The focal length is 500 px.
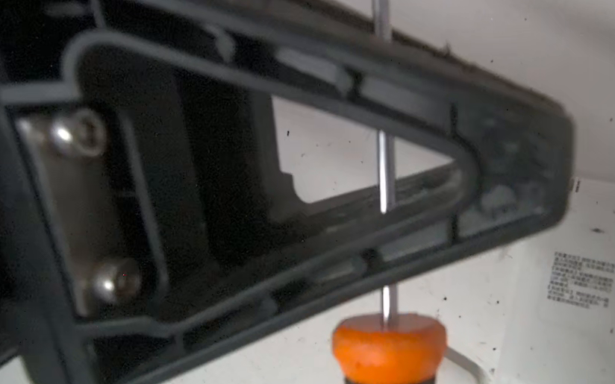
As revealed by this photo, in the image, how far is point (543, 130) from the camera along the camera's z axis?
0.209ft

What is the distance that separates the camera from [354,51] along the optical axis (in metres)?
0.067

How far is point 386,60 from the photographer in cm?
6.7

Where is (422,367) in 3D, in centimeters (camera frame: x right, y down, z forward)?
(1.9, 2.7, 7.8)

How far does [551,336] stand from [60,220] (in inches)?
7.53

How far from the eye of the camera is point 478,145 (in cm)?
6.7

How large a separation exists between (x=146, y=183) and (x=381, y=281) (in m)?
0.038

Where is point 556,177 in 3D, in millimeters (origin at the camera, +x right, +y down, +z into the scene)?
(34, -2, 65)

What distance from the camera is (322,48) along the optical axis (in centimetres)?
6.7

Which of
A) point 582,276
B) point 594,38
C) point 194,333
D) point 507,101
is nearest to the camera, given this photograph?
point 507,101

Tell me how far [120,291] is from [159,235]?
1.0 centimetres

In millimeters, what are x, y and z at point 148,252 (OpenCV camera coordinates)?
(-25, 10, 89)

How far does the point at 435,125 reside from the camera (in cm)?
6.8

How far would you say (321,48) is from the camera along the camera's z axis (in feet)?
0.221

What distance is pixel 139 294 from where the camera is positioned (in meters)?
0.088

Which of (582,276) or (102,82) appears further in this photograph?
(582,276)

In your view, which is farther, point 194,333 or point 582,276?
point 582,276

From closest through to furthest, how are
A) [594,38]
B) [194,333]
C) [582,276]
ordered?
[194,333] → [582,276] → [594,38]

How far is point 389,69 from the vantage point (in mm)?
67

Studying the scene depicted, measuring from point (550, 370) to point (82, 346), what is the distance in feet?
0.597

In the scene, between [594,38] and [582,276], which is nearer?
[582,276]

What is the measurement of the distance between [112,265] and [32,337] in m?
0.018
